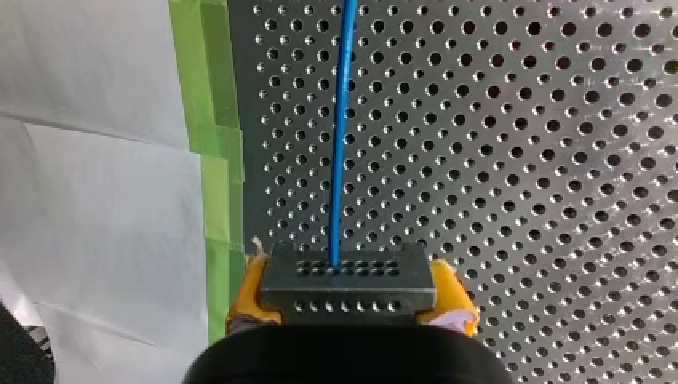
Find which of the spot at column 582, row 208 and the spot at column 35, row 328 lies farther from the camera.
spot at column 35, row 328

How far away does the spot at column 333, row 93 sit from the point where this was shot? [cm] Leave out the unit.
35.9

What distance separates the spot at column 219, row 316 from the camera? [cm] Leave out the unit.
48.2

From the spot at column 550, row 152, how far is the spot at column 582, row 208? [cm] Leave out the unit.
4.5

